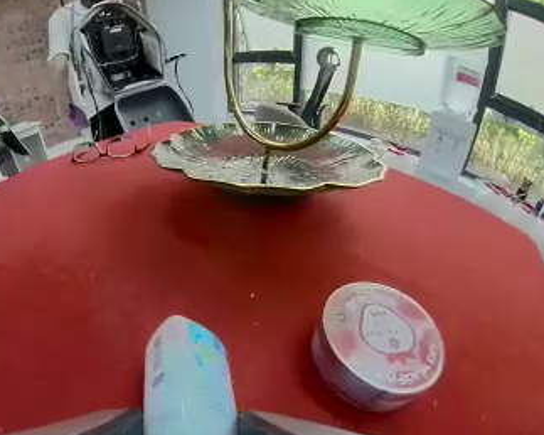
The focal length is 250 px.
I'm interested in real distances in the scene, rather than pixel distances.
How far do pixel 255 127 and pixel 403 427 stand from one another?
38.5cm

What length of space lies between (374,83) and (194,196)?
2.76 metres

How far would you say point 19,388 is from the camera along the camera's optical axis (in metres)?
0.07

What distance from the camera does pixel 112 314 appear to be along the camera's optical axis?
0.13m

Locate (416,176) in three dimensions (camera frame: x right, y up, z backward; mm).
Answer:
(1073, 334, -1935)

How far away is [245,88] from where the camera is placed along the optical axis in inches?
127.80

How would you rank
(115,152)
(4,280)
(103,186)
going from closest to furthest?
(4,280) → (103,186) → (115,152)

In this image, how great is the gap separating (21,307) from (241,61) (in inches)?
140.45

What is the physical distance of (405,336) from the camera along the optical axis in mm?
120

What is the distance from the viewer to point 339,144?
1.158 feet

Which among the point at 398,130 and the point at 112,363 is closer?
the point at 112,363

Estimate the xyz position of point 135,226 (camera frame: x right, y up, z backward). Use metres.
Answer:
(-0.128, -0.004, -0.222)

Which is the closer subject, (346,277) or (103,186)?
(346,277)

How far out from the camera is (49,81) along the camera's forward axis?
220.6 centimetres

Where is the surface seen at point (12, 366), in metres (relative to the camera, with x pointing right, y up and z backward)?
(-0.151, -0.082, -0.082)

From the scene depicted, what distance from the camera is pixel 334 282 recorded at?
0.613 feet

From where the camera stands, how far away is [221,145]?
0.36m

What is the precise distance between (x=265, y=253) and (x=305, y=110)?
2150 millimetres

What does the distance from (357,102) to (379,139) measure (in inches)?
16.47

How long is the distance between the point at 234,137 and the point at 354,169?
169 mm

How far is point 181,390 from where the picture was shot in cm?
7.7

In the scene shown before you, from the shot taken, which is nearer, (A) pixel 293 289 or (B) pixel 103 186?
(A) pixel 293 289

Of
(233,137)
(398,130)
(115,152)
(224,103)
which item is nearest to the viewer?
(233,137)
